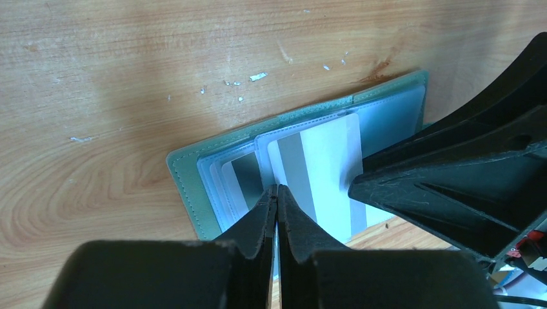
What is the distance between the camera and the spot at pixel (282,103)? ~143 millimetres
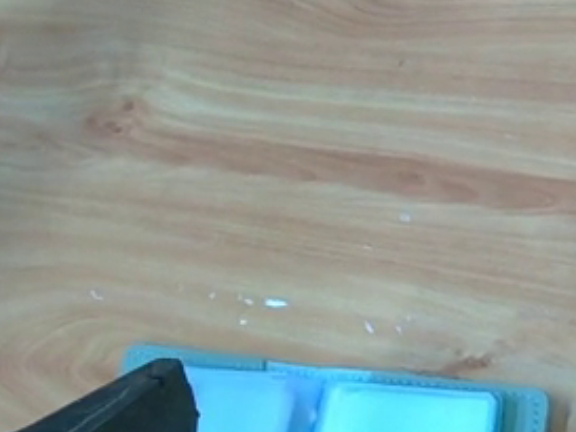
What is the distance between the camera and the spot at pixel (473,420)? ~249 millimetres
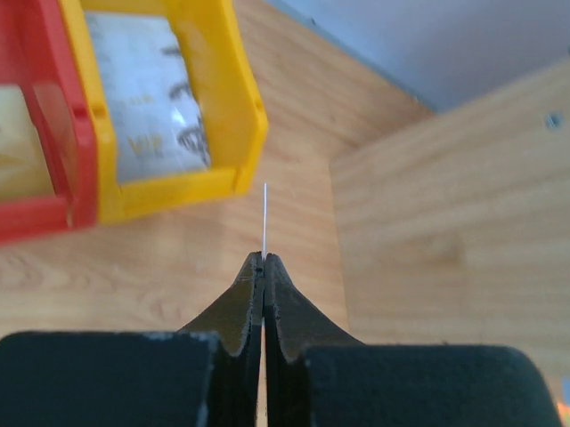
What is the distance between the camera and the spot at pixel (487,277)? ~287 millimetres
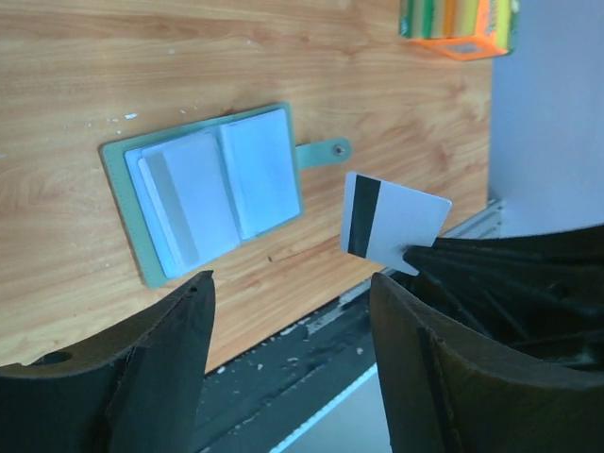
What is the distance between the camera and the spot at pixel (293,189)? ~362 millimetres
